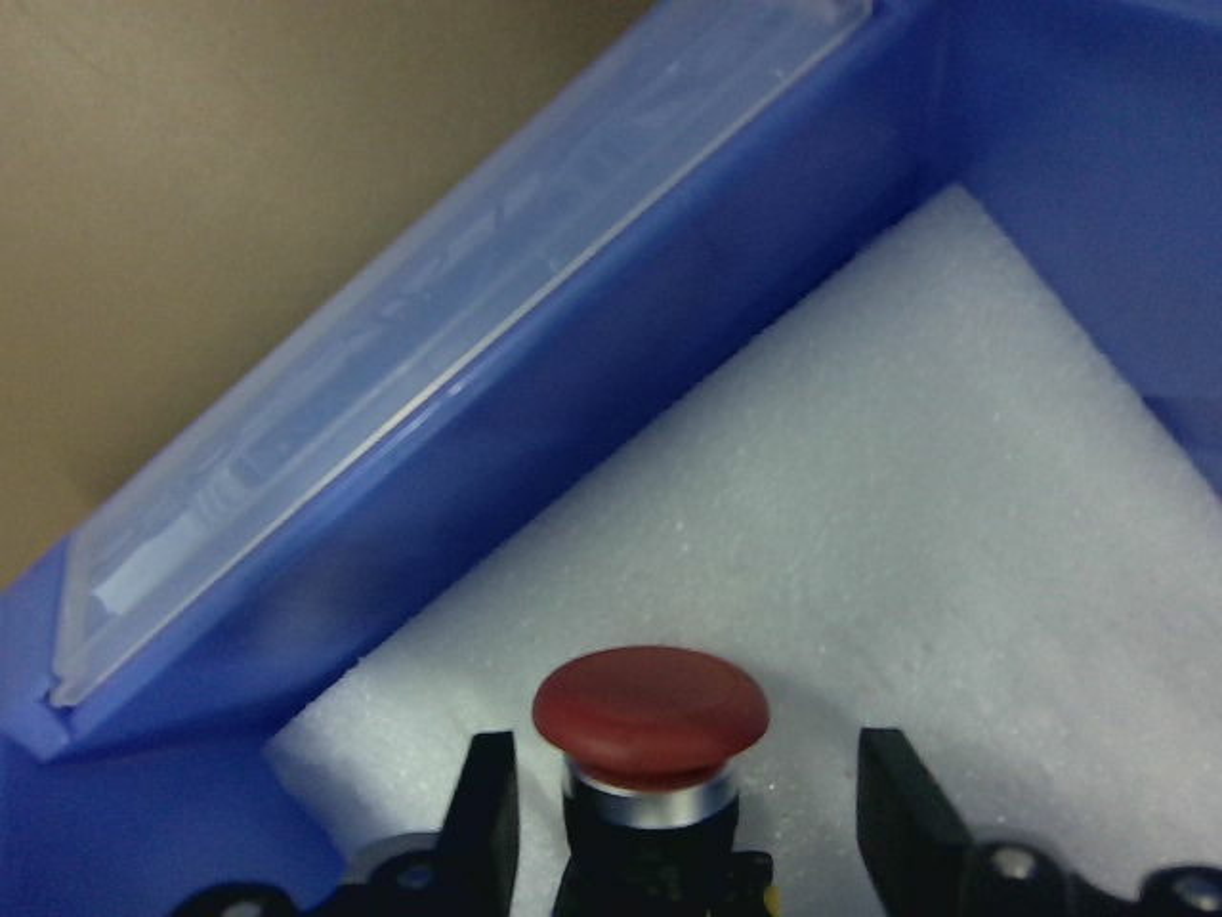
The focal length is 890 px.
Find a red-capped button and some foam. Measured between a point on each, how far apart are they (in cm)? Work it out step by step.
Red-capped button: pixel (652, 717), depth ~ 13.3 cm
Foam: pixel (919, 511), depth ~ 16.0 cm
Offset across the image ~ 5.7 cm
Depth offset = 16.0 - 13.3 = 2.7 cm
Total distance = sqrt(offset across the image**2 + depth offset**2) = sqrt(5.7**2 + 2.7**2) = 6.3 cm
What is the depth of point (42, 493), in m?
0.202
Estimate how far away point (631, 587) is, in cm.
16.4
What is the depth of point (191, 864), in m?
0.147
